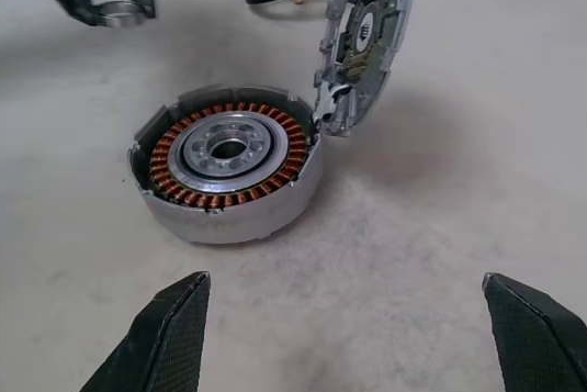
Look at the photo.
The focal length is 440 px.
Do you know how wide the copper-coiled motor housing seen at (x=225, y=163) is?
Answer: roughly 8.8 cm
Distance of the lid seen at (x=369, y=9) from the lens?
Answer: 17.8 cm.
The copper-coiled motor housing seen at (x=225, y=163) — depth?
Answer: 20.0 cm or so.
